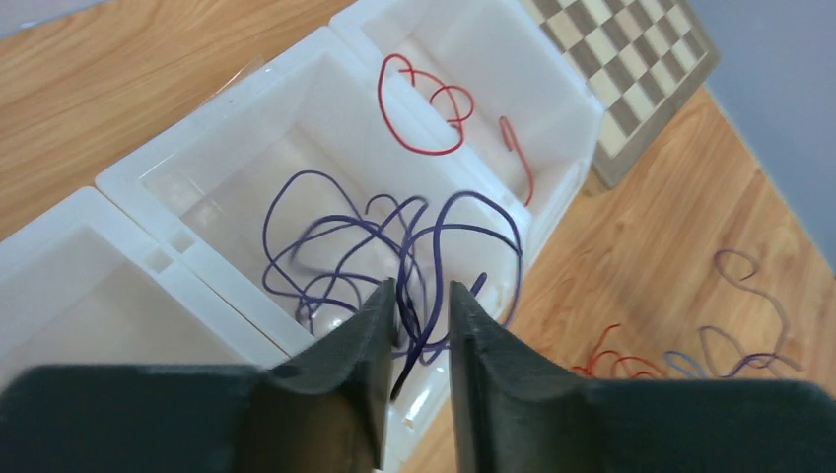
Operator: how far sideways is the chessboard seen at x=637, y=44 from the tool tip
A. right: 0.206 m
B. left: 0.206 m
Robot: A
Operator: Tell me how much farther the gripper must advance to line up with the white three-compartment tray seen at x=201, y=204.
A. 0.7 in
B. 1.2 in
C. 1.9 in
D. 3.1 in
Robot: D
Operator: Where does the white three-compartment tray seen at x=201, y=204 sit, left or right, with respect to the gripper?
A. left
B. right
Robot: A
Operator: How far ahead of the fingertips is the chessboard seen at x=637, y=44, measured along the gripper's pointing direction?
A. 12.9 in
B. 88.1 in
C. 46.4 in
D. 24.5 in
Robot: A
